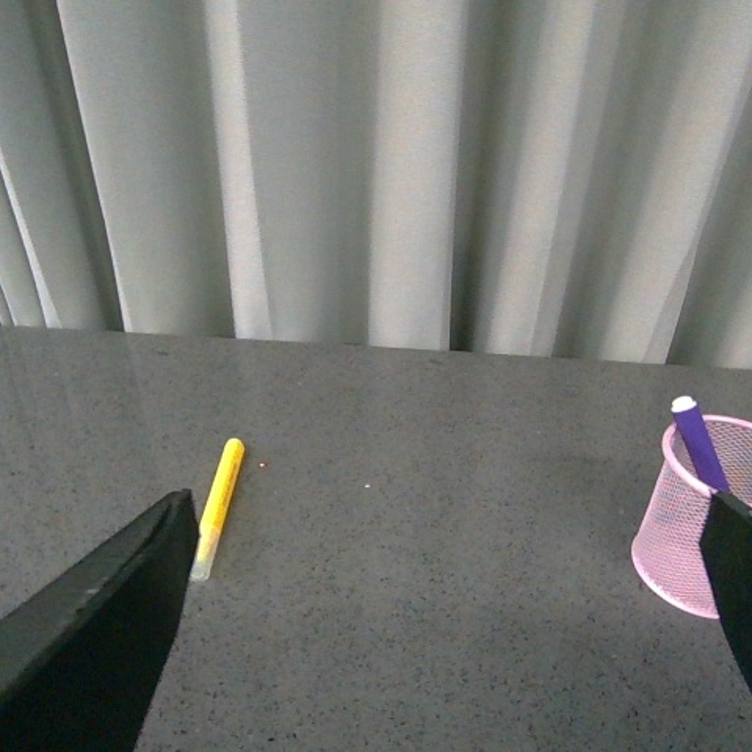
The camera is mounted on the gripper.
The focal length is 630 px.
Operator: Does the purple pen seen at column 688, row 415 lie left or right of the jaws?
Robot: Right.
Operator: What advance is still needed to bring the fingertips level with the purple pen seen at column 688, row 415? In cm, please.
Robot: Approx. 23.9 centimetres.
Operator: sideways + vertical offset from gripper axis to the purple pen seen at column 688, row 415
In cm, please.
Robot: 17.4 centimetres to the right and 13.5 centimetres down.
